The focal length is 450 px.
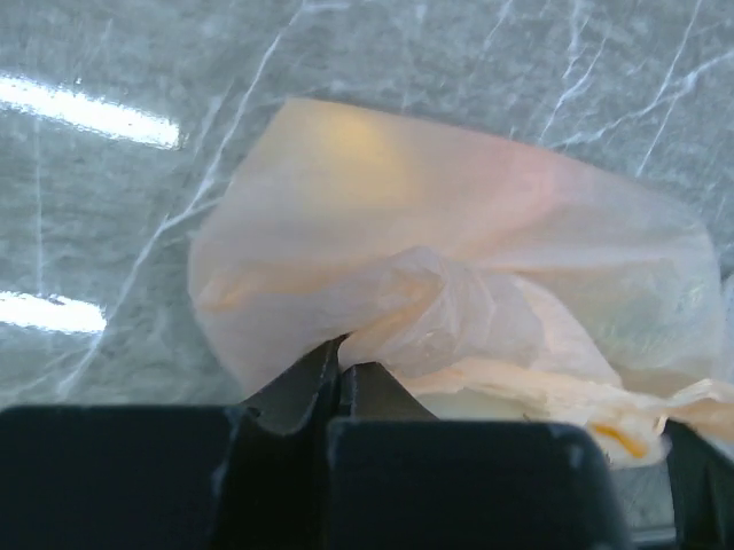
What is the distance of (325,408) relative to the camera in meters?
0.081

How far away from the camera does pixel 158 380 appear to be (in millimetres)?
256

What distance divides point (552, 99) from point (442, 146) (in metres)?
0.103

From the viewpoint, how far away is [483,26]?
0.300 metres

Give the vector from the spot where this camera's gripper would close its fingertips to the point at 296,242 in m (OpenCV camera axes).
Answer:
(-0.036, -0.039, 0.124)

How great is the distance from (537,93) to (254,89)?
8.10 inches

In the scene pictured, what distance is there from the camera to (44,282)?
8.91 inches

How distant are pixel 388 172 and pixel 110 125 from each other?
0.158m

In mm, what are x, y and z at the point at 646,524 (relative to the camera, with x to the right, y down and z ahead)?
(301, 264, 476)

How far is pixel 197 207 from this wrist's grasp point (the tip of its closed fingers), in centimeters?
14.4

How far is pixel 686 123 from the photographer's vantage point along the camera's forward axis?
1.300 feet

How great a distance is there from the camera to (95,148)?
0.740 ft

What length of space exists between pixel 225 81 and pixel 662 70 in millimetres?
357

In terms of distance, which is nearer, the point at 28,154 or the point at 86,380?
the point at 28,154

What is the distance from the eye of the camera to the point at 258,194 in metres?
0.262

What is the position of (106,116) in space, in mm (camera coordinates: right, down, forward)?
(-131, -82, 225)

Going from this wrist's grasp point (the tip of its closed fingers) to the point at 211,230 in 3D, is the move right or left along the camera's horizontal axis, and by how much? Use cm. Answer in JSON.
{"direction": "left", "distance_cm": 8.1}

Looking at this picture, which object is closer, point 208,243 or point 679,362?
point 208,243

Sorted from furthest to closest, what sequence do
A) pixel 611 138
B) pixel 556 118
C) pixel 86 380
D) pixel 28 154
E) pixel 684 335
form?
1. pixel 684 335
2. pixel 611 138
3. pixel 556 118
4. pixel 86 380
5. pixel 28 154

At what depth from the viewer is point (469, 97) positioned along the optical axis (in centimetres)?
30.5

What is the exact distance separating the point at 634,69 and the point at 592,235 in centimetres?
13.8

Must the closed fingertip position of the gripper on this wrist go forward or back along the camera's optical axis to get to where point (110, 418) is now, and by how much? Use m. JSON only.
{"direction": "back", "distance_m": 0.116}

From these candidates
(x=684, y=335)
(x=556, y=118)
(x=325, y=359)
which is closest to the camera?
(x=325, y=359)

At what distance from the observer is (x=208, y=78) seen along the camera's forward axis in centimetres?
24.0

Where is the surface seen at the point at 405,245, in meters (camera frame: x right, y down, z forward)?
(0.027, -0.021, 0.300)

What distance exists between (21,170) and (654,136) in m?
0.454

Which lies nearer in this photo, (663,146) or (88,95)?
(88,95)
